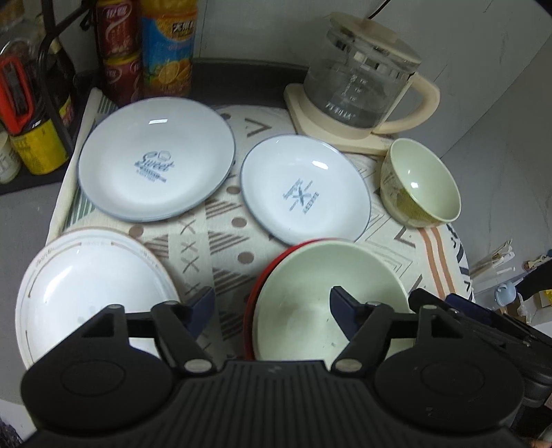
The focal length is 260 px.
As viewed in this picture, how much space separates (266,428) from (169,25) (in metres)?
0.376

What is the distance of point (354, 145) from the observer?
388 mm

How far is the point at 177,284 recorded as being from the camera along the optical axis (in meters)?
0.250

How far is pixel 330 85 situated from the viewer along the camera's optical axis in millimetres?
318

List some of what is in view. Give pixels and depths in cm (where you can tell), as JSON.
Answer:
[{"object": "smaller blue-rimmed plate", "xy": [305, 196], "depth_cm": 34.0}, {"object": "red bowl", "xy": [251, 313]}, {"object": "small green bowl", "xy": [423, 184], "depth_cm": 38.7}, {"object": "glass kettle", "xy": [362, 79]}, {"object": "white plate", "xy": [90, 289], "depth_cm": 21.4}, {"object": "black rack", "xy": [42, 72]}]

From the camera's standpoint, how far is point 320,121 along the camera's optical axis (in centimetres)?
37.3

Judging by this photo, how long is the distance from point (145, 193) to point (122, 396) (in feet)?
0.931

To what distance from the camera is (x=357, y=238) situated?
30.0 cm

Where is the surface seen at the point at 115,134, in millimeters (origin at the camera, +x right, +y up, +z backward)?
(-215, 129, -283)

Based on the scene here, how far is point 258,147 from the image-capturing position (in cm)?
32.1

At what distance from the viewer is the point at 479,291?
620 mm

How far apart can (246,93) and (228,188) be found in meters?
0.205

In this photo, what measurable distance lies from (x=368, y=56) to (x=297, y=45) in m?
0.193

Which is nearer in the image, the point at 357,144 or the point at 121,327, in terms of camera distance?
the point at 121,327

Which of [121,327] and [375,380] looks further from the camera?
[121,327]

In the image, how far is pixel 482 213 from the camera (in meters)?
0.745

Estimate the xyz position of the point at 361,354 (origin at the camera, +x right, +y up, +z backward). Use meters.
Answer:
(0.026, -0.036, -0.065)
